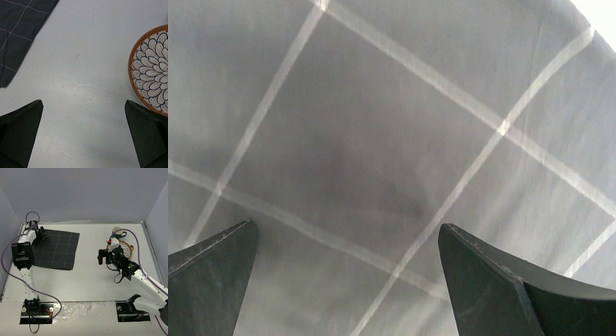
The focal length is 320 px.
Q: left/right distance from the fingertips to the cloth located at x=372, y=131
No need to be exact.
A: 1 cm to the right.
